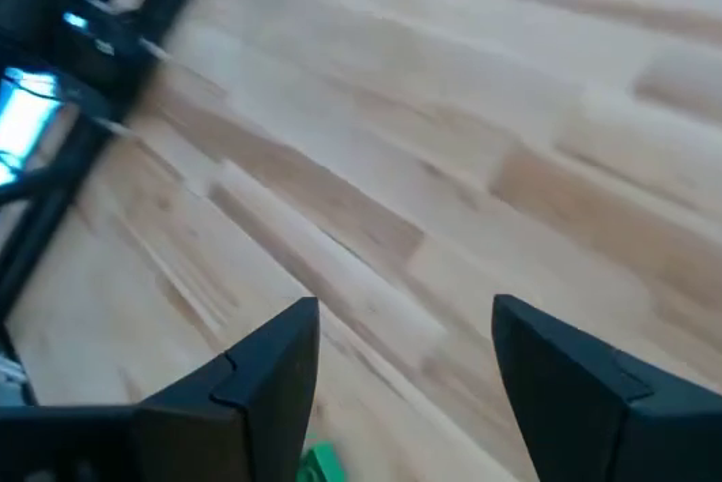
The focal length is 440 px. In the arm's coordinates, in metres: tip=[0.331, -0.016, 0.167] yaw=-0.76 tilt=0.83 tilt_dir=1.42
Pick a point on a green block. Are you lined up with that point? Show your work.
Green block: pixel (320, 462)
Where the gripper would land if lowered straight down: (550, 344)
Offset right in the picture ≈ -0.143 m
Offset up in the picture ≈ -0.073 m
Picture right, in the arm's axes = (cos(yaw), sin(yaw)) = (cos(-0.76), sin(-0.76)) = (0.725, -0.689)
Picture up, in the arm's axes = (-sin(yaw), cos(yaw)) = (0.689, 0.725)
Move = offset right · picture right + offset up · picture up = -0.143 · (0.725, -0.689) + (-0.073) · (0.689, 0.725) = (-0.154, 0.046) m
New position = tip + move = (0.331, -0.016) + (-0.154, 0.046) = (0.177, 0.030) m
Distance to move = √((-0.154)² + 0.046²) = 0.161 m
Lined up (within 0.02 m)? 0.161 ≥ 0.02, so no
